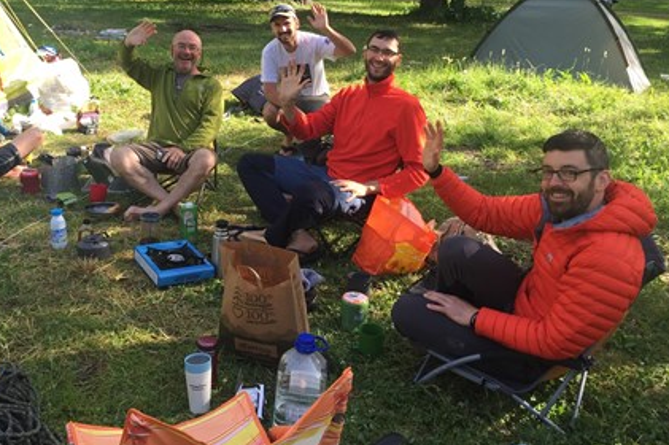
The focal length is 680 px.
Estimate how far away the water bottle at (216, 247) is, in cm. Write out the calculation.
Edge pixels: (226, 220), (215, 270)
Real size ~ 30.0 cm
Size in pixels = sqrt((226 - 215)**2 + (270 - 220)**2) = 51 px
Distance = focal length * real size / size in pixels = 680 * 30.0 / 51 = 400.0 cm
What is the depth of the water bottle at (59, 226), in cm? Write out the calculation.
Edge pixels: (56, 207), (59, 249)
Real size ~ 26.3 cm
Size in pixels = sqrt((59 - 56)**2 + (249 - 207)**2) = 42 px
Distance = focal length * real size / size in pixels = 680 * 26.3 / 42 = 425.8 cm
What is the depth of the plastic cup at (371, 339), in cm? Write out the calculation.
Edge pixels: (371, 321), (371, 358)
Real size ~ 17.2 cm
Size in pixels = 358 - 321 = 37 px
Distance = focal length * real size / size in pixels = 680 * 17.2 / 37 = 316.1 cm
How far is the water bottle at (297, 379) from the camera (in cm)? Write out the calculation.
Edge pixels: (302, 332), (294, 423)
Real size ~ 37.1 cm
Size in pixels = sqrt((302 - 294)**2 + (423 - 332)**2) = 91 px
Distance = focal length * real size / size in pixels = 680 * 37.1 / 91 = 277.2 cm
